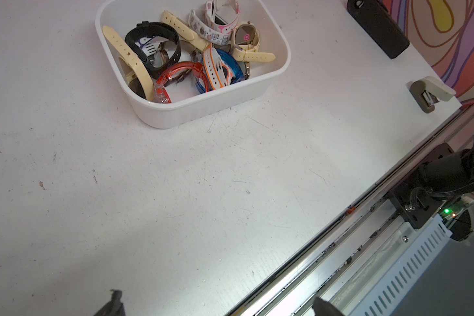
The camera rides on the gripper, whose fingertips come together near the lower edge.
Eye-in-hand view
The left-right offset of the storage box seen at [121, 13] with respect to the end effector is 0.12 m to the left.
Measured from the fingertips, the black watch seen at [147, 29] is 0.34 m away.
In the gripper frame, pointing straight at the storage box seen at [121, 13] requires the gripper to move up.
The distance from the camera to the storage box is 0.27 m.
